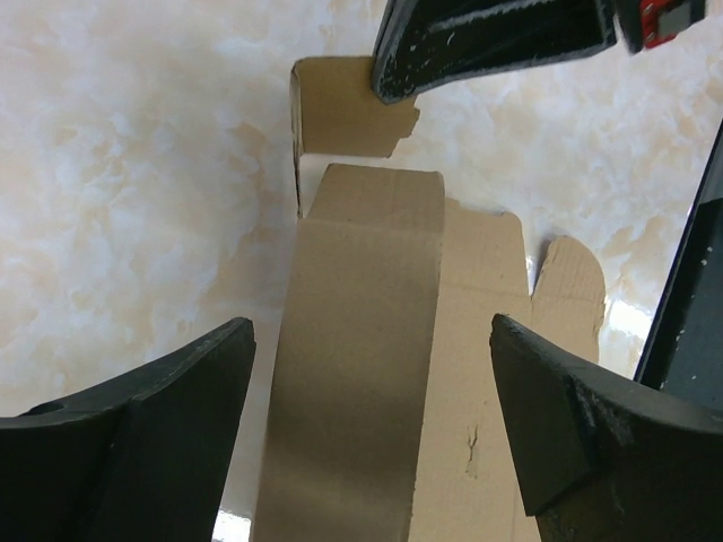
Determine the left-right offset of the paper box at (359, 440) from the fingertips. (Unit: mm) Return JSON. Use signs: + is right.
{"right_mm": -3}

